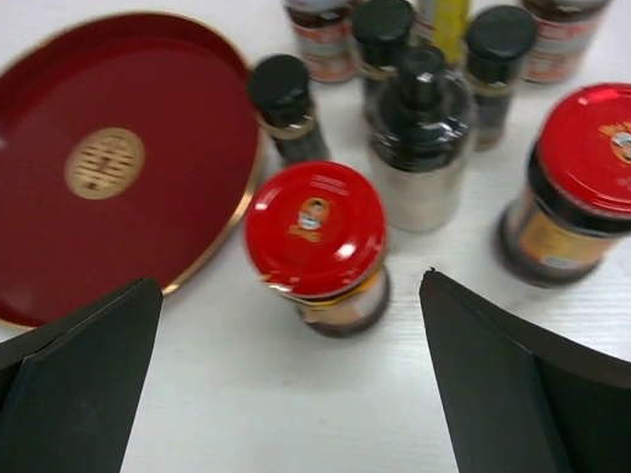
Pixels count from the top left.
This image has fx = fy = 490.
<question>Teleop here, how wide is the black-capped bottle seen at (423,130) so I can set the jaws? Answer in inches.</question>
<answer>2.2 in</answer>
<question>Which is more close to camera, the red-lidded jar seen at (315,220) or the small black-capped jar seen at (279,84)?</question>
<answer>The red-lidded jar</answer>
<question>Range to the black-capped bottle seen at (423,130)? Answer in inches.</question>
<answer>9.9 in</answer>
